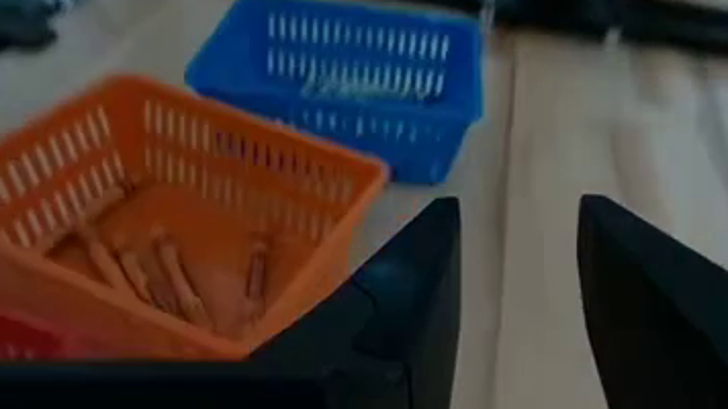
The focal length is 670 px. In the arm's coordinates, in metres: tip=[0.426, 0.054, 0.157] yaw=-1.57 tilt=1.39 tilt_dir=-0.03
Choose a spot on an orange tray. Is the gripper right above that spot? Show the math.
Orange tray: pixel (244, 187)
Where the gripper would land: below the image
Offset right in the image ~ -0.090 m
Offset up in the image ~ 0.172 m
Image right, in the arm's axes = (cos(yaw), sin(yaw)) = (cos(-1.57), sin(-1.57)) = (0.001, -1.000)
Image up, in the arm's axes = (-sin(yaw), cos(yaw)) = (1.000, 0.001)
Move = offset right * image right + offset up * image up = -0.090 * (0.001, -1.000) + 0.172 * (1.000, 0.001) = (0.172, 0.090) m
New position = tip + move = (0.426, 0.054) + (0.172, 0.090) = (0.598, 0.144) m
Length of the move = sqrt(0.172**2 + 0.090**2) = 0.194 m
Lined up (within 0.02 m)? 0.194 >= 0.02, so no
